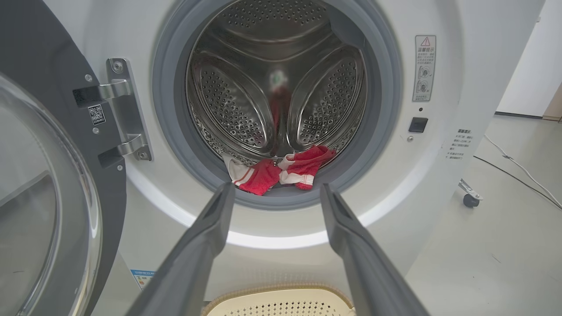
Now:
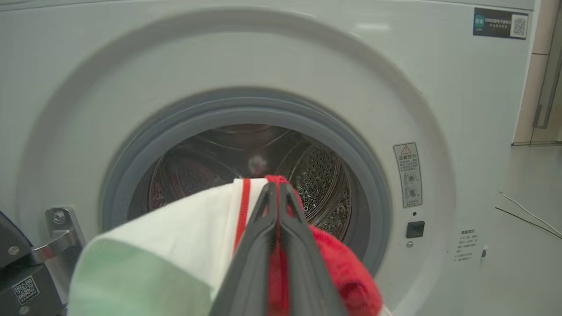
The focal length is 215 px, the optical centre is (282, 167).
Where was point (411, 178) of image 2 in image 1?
[425, 72]
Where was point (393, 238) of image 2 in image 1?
[396, 131]
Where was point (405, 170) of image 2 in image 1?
[421, 63]
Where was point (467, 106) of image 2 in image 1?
[490, 0]
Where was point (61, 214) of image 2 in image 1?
[120, 64]
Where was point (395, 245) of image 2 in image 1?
[397, 138]
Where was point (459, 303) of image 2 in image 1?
[441, 197]
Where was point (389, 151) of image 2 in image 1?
[410, 41]
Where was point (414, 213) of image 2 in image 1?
[420, 109]
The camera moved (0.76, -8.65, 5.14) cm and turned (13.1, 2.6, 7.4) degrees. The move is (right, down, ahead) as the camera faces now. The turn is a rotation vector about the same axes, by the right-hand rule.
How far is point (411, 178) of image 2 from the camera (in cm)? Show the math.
Match in image 1: (425, 72)
Lens distortion: small
With the camera's turn undone = (425, 72) rotated by (-13.1, -2.6, -7.4) degrees = (392, 113)
Parallax in y = 113 - 178 = -65 px
Pixels from centre = 113 - 167 = -54 px
Depth = (focal length * move down - pixels from centre * move ahead) / parallax = (215 * (-8.65) - (-54) * 5.14) / (-65) = (-1859.75 - (-277.56)) / (-65) = -1582.19 / (-65) = 24.3 cm
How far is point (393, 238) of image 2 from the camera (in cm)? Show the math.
Match in image 1: (396, 131)
Lens distortion: small
With the camera's turn undone = (396, 131) rotated by (-13.1, -2.6, -7.4) degrees = (380, 167)
Parallax in y = 167 - 238 = -71 px
Pixels from centre = 167 - 167 = 0 px
Depth = (focal length * move down - pixels from centre * move ahead) / parallax = (215 * (-8.65) - 0 * 5.14) / (-71) = (-1859.75 - 0) / (-71) = -1859.75 / (-71) = 26.2 cm
